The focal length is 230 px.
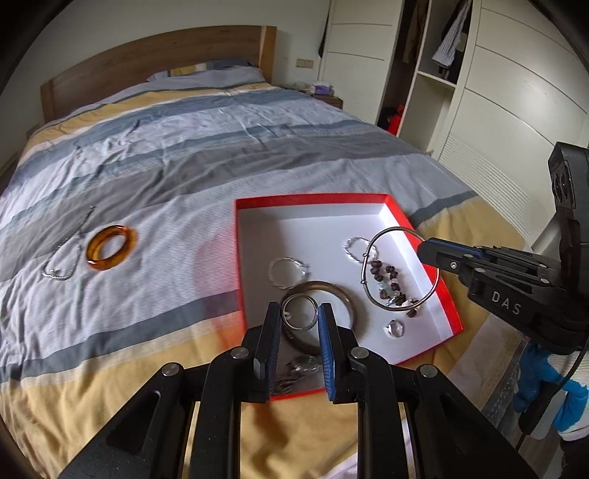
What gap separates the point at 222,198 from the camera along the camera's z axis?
1.004ft

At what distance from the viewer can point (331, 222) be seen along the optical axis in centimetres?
29.3

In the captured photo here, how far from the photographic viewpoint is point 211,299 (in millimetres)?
203

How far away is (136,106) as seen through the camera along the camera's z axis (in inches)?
29.35

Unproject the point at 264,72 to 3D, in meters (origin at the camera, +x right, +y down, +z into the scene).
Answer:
(-0.272, -1.370, 1.331)

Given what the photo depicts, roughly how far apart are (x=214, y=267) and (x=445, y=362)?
267mm

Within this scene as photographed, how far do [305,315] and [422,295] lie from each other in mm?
143

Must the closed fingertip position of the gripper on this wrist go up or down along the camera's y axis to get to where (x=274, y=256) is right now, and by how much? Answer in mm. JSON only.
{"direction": "up", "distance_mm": 29}

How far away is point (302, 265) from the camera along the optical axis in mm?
246

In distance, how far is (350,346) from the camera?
0.280 ft

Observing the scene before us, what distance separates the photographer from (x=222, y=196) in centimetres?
30.9

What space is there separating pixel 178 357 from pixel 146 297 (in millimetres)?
76

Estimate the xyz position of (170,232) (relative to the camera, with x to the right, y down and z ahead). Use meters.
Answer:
(-0.162, -0.023, 0.253)

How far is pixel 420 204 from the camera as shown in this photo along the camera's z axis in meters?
0.35

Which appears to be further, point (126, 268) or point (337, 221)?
point (337, 221)

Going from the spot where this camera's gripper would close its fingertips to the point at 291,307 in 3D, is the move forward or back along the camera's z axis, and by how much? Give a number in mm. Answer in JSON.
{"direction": "forward", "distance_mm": 81}

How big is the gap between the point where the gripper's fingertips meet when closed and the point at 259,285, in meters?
0.10

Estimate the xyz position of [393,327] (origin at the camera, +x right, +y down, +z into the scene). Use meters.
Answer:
(0.097, 0.078, 0.211)

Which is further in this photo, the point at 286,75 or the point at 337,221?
the point at 286,75

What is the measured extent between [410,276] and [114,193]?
48.7cm

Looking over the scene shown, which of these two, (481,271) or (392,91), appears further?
(392,91)

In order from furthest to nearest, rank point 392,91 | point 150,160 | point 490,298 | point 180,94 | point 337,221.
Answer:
1. point 392,91
2. point 180,94
3. point 150,160
4. point 337,221
5. point 490,298

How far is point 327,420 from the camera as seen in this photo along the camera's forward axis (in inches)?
5.71

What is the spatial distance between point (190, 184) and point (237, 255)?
0.651 ft

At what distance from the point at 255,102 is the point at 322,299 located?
2.909 feet

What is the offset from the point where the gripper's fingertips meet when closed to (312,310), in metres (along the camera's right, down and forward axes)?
(0.013, 0.022, 0.084)

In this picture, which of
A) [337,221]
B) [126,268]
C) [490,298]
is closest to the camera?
[490,298]
